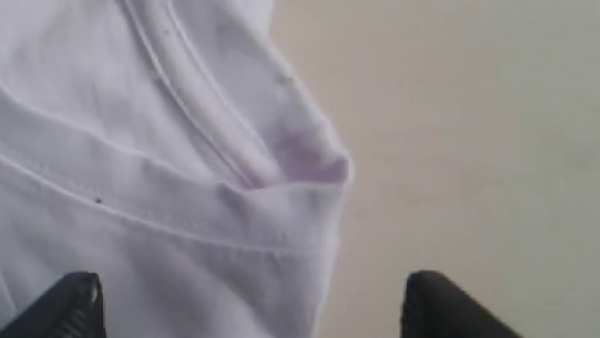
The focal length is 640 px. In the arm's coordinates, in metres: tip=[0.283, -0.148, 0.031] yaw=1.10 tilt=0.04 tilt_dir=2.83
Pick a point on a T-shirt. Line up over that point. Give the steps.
T-shirt: pixel (95, 112)
Going straight down, the gripper lands at: (255, 225)
Offset right in the picture: about -0.039 m
Offset up in the picture: about 0.027 m
Picture right, in the arm's axes = (cos(yaw), sin(yaw)) = (cos(1.10), sin(1.10)) = (0.454, 0.891)
Picture up, in the arm's axes = (-sin(yaw), cos(yaw)) = (-0.891, 0.454)
Move = offset right * picture right + offset up * picture up = -0.039 * (0.454, 0.891) + 0.027 * (-0.891, 0.454) = (-0.042, -0.022) m
Target = tip + move = (0.283, -0.148) + (-0.042, -0.022) = (0.241, -0.170) m
Distance to move = sqrt((-0.042)^2 + (-0.022)^2) = 0.047 m
Lined up before the move (within 0.02 m)? 0.047 >= 0.02, so no
